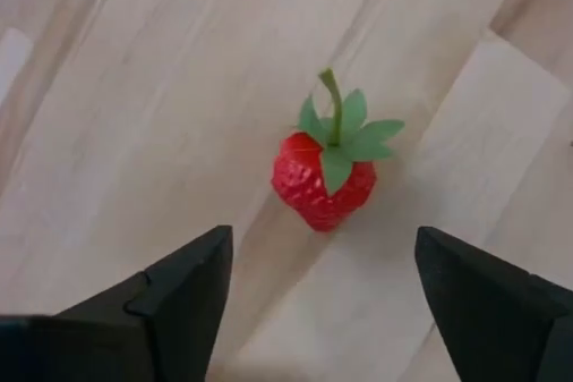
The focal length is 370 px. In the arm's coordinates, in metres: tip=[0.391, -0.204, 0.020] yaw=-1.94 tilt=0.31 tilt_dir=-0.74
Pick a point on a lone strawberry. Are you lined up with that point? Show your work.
Lone strawberry: pixel (325, 178)
Going straight down, the gripper lands at: (321, 231)
Error right in the picture: about -0.005 m
Error up in the picture: about 0.021 m
Picture right, in the arm's axes = (cos(yaw), sin(yaw)) = (cos(-1.94), sin(-1.94)) = (-0.361, -0.933)
Picture up, in the arm's axes = (-sin(yaw), cos(yaw)) = (0.933, -0.361)
Move = error right * picture right + error up * picture up = -0.005 * (-0.361, -0.933) + 0.021 * (0.933, -0.361) = (0.021, -0.003) m
Target = tip + move = (0.391, -0.204) + (0.021, -0.003) = (0.412, -0.207) m
Distance to move = sqrt(0.021^2 + (-0.003)^2) = 0.021 m
Lined up (within 0.02 m)? 0.021 >= 0.02, so no
